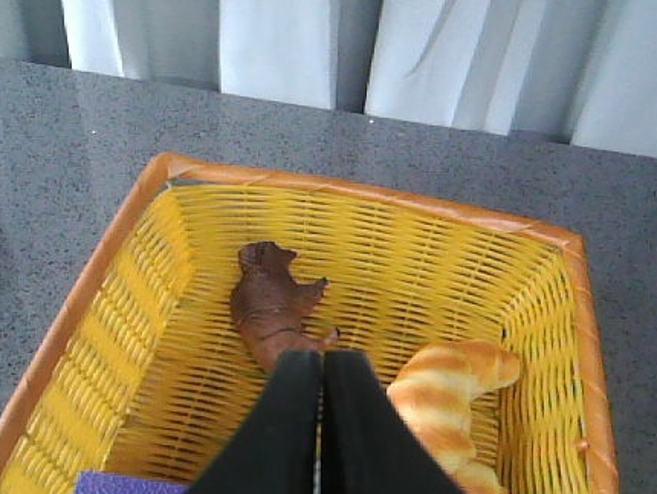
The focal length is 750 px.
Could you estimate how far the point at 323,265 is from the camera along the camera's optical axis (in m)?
0.509

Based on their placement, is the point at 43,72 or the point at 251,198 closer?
the point at 251,198

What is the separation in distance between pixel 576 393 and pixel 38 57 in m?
0.561

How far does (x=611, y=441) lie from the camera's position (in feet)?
1.262

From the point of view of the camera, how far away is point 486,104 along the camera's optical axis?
2.125 ft

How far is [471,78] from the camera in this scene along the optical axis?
620mm

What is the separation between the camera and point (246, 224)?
0.501 metres

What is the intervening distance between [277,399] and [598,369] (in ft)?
1.181

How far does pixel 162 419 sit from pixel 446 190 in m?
0.295

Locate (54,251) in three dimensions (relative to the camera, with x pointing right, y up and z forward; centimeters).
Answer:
(-19.2, -0.3, 52.8)

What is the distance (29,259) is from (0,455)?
0.691 feet

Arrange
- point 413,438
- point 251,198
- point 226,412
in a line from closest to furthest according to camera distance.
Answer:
point 413,438, point 226,412, point 251,198

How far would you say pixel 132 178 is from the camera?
0.586m

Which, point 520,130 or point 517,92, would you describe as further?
point 520,130

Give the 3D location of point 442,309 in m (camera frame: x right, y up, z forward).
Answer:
(0.076, -0.042, 0.507)

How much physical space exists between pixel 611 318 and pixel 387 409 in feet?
1.567

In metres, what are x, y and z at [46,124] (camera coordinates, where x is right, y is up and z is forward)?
(-0.233, 0.101, 0.619)

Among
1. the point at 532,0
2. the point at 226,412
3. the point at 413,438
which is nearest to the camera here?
the point at 413,438

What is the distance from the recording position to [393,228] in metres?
0.498

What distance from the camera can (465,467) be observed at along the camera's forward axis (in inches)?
15.61

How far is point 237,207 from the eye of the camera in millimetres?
497

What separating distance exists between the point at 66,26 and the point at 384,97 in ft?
0.916

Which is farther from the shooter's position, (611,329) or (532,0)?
(532,0)
